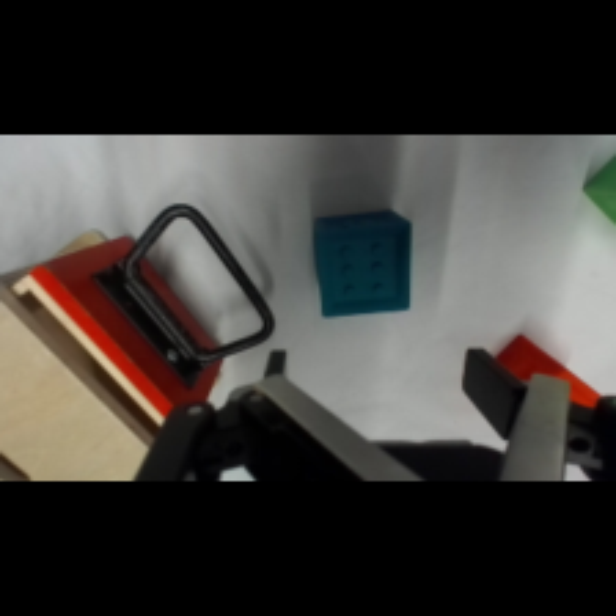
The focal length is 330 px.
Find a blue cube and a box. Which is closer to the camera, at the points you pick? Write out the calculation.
Blue cube: pixel (364, 262), depth ≈ 20.1 cm
Box: pixel (61, 378), depth ≈ 16.5 cm
Depths: 16.5 < 20.1
Answer: box
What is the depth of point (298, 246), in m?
0.244
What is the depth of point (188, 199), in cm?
23.3
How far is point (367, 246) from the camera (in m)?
0.197
